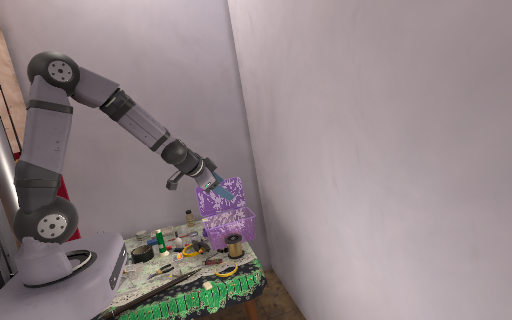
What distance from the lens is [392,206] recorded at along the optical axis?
23.97 inches

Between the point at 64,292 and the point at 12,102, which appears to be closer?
the point at 64,292

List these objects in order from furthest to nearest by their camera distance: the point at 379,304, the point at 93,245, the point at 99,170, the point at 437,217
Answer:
the point at 99,170
the point at 379,304
the point at 93,245
the point at 437,217

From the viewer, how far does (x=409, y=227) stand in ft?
1.88

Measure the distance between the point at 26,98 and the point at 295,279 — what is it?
1.54 m

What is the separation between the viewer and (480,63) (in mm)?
382

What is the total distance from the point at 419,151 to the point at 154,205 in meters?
1.38

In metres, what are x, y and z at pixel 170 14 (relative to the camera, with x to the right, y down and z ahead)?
(-0.437, -0.744, 1.456)

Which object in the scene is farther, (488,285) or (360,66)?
(360,66)

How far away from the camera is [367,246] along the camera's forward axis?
73.2cm

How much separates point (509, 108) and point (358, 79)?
306 mm

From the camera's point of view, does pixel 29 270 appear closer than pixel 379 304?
Yes

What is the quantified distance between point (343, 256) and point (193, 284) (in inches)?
20.88

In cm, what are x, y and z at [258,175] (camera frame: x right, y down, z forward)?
(1.5, 9.1, 166.8)

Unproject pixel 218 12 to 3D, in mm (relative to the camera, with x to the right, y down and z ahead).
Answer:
(-200, -786, 1519)

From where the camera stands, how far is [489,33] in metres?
0.36

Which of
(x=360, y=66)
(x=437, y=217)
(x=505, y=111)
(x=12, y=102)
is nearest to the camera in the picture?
(x=505, y=111)

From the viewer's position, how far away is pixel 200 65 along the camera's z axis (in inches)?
60.28

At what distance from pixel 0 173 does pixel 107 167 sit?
0.85m

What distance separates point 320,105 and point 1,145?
2.593ft

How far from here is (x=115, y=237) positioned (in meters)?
0.72

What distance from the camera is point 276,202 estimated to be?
143.1 centimetres

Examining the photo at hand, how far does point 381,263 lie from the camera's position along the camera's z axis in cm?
68.9
